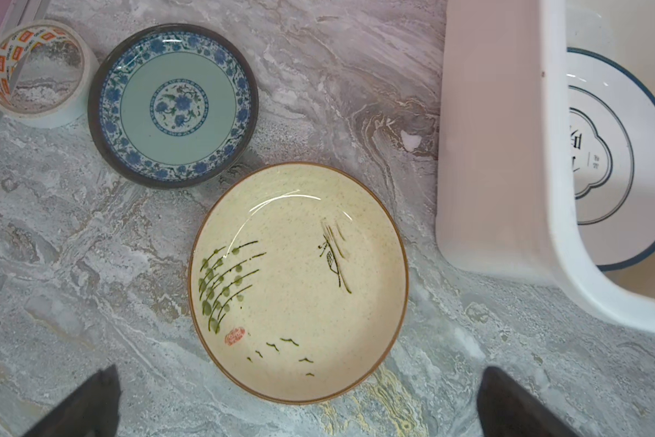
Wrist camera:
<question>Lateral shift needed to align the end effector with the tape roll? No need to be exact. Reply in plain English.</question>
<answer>Just about 242 millimetres to the left.</answer>
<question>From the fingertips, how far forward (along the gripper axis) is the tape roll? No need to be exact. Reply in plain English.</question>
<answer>297 millimetres ahead.</answer>
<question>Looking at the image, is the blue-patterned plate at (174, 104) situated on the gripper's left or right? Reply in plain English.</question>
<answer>Pretty sure it's left.</answer>
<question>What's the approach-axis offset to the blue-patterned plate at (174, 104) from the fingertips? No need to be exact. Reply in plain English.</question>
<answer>Roughly 284 millimetres.</answer>
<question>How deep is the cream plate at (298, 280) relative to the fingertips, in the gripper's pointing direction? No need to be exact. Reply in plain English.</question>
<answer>190 millimetres ahead.</answer>
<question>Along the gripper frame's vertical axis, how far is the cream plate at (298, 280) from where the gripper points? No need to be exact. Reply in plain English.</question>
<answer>Move the gripper 133 millimetres down.</answer>
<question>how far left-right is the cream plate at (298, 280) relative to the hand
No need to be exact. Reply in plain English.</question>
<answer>4 millimetres to the right, roughly.</answer>
